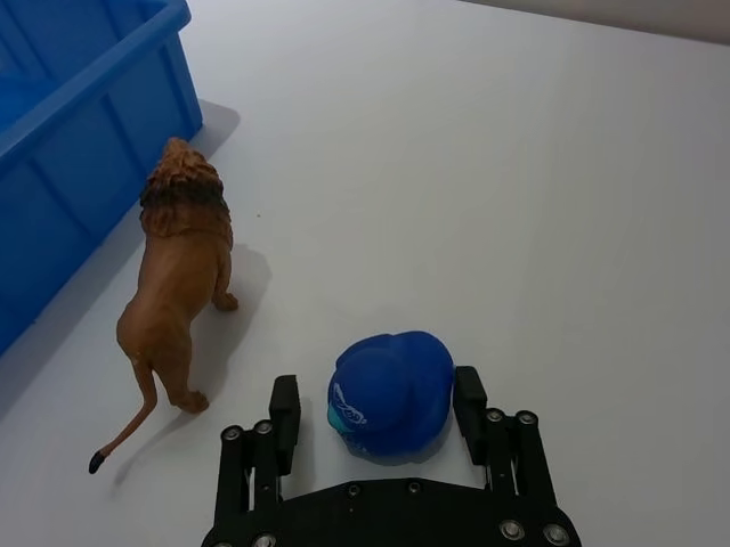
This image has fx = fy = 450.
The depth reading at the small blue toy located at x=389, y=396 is 15.1 centimetres.
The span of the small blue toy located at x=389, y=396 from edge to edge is 4.5 centimetres.
